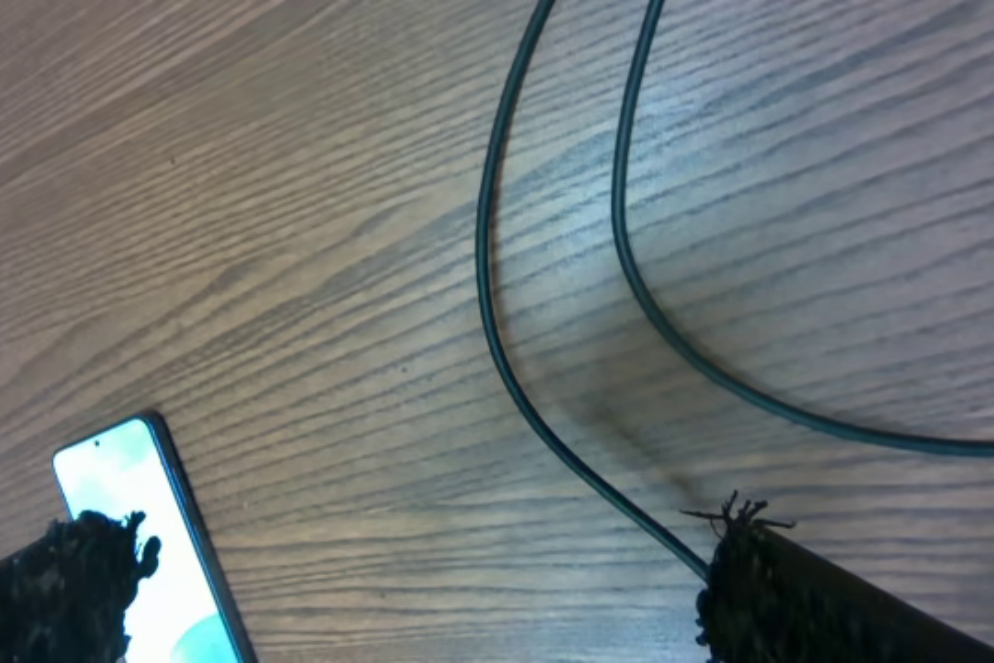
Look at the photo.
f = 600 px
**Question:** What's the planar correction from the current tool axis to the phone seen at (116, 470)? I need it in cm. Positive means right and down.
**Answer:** [-15.5, 11.4]

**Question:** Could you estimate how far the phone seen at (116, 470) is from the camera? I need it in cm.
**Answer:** 29.2

